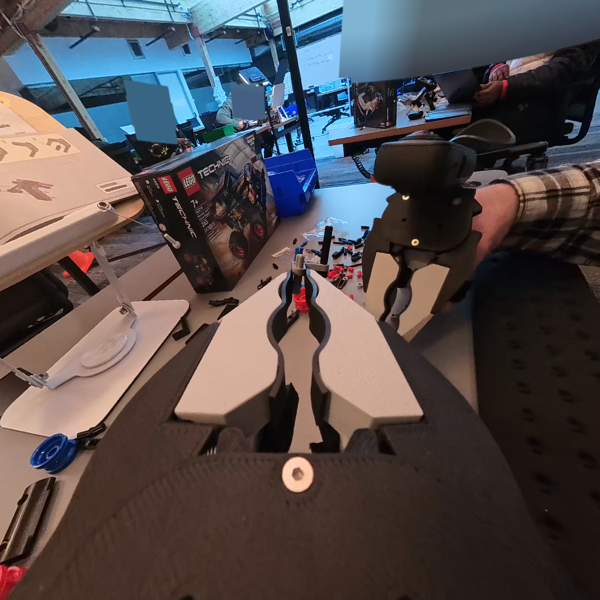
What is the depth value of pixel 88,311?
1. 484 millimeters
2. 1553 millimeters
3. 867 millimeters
1
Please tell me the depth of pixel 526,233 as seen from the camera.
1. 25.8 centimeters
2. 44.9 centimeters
1
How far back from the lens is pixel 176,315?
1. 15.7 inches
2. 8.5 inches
1
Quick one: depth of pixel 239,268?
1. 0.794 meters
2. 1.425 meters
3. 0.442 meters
3
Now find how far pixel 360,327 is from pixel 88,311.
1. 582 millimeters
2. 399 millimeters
1
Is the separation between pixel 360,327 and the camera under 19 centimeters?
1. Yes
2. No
1
